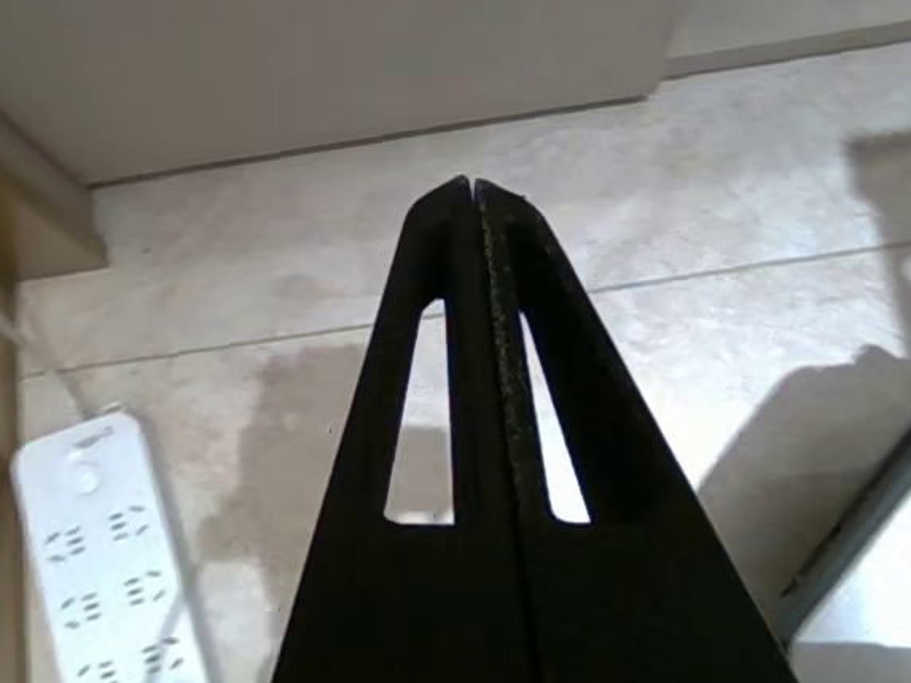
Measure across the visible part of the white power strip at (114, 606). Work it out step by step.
Physical size: about 9.3 cm
Opposite edges: (47, 626), (185, 586)
Size in pixels = sqrt((185 - 47)^2 + (626 - 586)^2) = 144 px
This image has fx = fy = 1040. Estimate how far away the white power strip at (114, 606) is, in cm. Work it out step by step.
Depth = focal length * physical size / size in pixels = 1040 * 9.3 / 144 = 67.2 cm
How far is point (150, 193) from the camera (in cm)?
77.0
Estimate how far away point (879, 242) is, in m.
0.701
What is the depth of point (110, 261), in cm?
76.3
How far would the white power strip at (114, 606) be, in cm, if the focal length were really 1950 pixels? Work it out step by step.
Depth = focal length * physical size / size in pixels = 1950 * 9.3 / 144 = 125.9 cm
